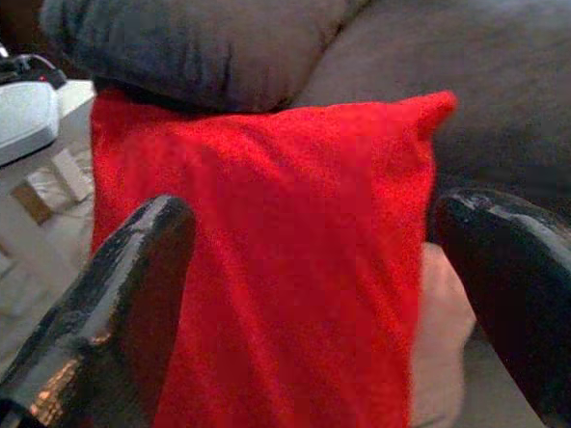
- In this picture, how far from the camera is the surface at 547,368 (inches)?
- Approximately 3 inches.
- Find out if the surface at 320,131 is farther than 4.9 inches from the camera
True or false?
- True.
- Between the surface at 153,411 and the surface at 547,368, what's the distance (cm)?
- Approximately 7 centimetres.
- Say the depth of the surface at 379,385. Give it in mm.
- Approximately 210 millimetres.
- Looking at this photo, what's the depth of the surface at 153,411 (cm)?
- Approximately 7 centimetres.
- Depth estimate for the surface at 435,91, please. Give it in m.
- Approximately 0.32 metres.
